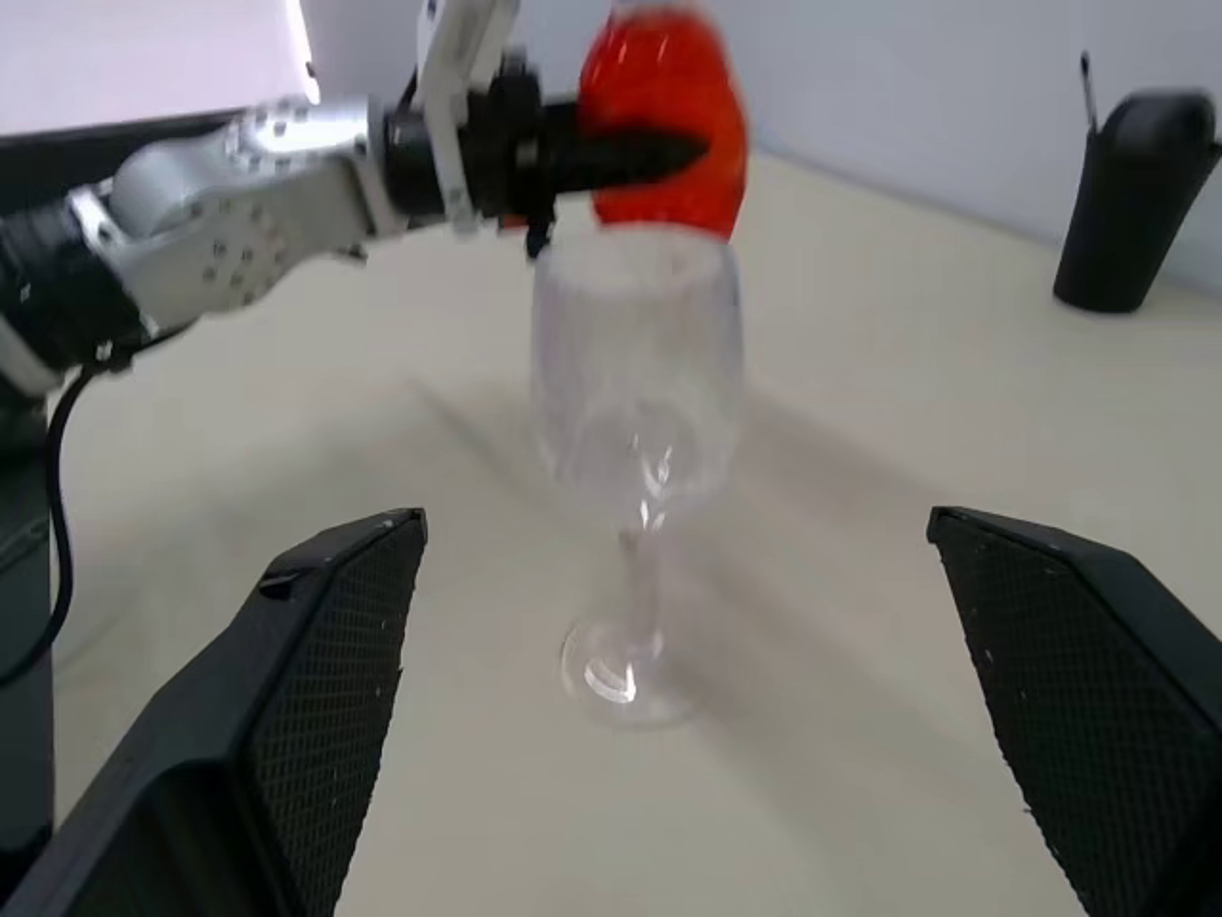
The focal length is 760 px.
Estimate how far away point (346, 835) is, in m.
0.075
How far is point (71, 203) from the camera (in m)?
0.303
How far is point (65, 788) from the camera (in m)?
0.288
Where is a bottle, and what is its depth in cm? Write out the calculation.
Location: (655, 94)
Endpoints: (583, 119), (743, 119)
Size in pixels = 743 - 583 = 160 px
True size ~ 7.2 cm
Distance from the camera = focal length * true size / size in pixels = 760 * 7.2 / 160 = 34.2 cm
